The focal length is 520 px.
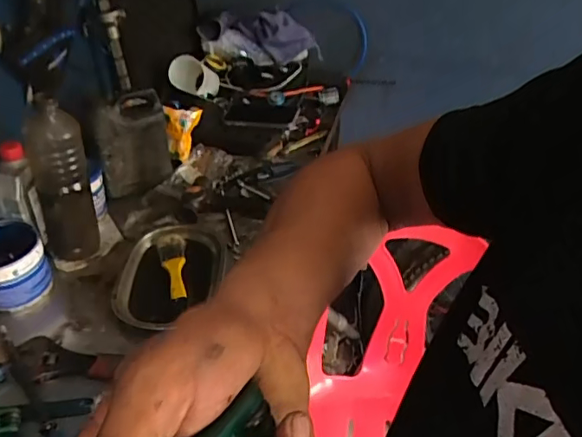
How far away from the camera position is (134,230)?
0.898m

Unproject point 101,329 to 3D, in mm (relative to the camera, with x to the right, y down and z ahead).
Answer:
(-265, 156, 738)

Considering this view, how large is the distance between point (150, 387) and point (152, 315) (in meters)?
0.609

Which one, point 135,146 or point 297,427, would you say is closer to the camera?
point 297,427

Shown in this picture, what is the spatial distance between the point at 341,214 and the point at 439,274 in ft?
2.453

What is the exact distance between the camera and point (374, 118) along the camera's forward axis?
1252 millimetres

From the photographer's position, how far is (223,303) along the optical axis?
232 mm

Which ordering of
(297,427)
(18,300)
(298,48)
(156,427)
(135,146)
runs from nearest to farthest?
(156,427) → (297,427) → (18,300) → (135,146) → (298,48)

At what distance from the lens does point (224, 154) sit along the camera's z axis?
1.045 m

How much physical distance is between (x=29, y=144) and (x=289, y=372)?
67.5cm

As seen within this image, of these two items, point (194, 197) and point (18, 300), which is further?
point (194, 197)

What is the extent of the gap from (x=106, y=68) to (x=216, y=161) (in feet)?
0.876

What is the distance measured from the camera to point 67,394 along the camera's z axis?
65.3 cm

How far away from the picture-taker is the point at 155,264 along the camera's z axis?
0.836m

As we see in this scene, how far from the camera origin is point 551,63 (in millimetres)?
1223

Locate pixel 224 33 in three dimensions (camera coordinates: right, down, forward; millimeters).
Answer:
(-158, -442, 1254)

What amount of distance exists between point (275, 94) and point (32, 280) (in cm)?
64.5

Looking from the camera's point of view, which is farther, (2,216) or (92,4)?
(92,4)

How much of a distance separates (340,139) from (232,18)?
41.4 centimetres

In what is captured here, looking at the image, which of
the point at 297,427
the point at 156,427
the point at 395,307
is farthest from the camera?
the point at 395,307

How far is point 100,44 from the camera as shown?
3.103 ft

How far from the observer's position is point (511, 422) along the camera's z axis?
9.24 inches

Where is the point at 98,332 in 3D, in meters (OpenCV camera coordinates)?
(-0.270, 0.160, 0.738)
